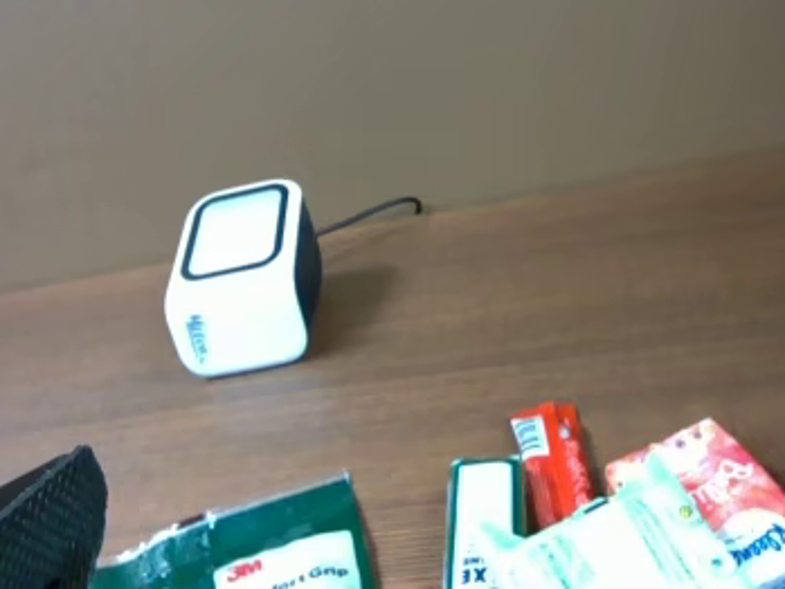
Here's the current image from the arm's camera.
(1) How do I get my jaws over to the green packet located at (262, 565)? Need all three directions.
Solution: 8.5 cm to the left, 19.3 cm down and 15.1 cm forward, gripper frame.
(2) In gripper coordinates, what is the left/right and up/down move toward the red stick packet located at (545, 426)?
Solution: In the end effector's frame, pointing the fingers straight at the red stick packet located at (545, 426) calls for a shift of 4.2 cm to the right and 16.7 cm down.
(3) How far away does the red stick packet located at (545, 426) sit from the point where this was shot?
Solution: The camera is 35.6 cm from the red stick packet located at (545, 426).
